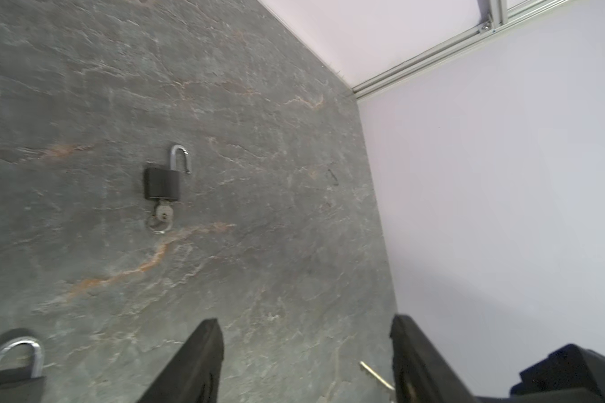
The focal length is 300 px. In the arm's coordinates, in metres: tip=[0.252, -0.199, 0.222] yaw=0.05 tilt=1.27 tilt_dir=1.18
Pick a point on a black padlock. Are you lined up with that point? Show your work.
Black padlock: pixel (159, 178)
Spot straight below the gripper: (34, 359)
Offset right in the picture ≈ 0.041 m
Offset up in the picture ≈ 0.140 m
Picture right, in the arm's axes = (cos(yaw), sin(yaw)) = (cos(0.05), sin(0.05)) = (0.999, 0.050)
Picture up, in the arm's axes = (-sin(yaw), cos(yaw)) = (-0.050, 0.999)
Move = offset right × picture right + offset up × picture up = 0.041 × (0.999, 0.050) + 0.140 × (-0.050, 0.999) = (0.034, 0.142) m
Goal = tip + move = (0.252, -0.199) + (0.034, 0.142) = (0.286, -0.057) m
Distance to move = √(0.034² + 0.142²) = 0.146 m
Lined up (within 0.02 m)? 0.146 ≥ 0.02, so no
